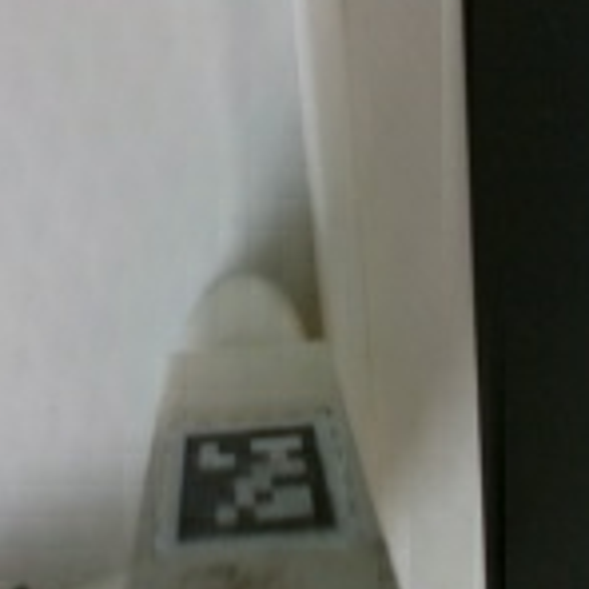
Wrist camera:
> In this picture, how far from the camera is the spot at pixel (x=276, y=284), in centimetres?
Approximately 14 cm
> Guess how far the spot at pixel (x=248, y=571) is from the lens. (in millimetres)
Approximately 72 mm
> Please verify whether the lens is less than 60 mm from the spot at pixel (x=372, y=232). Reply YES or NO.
NO
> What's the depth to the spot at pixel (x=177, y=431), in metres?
Approximately 0.09 m
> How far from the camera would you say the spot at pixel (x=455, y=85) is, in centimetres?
Approximately 12 cm
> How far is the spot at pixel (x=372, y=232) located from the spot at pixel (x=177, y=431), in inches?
Approximately 2 in
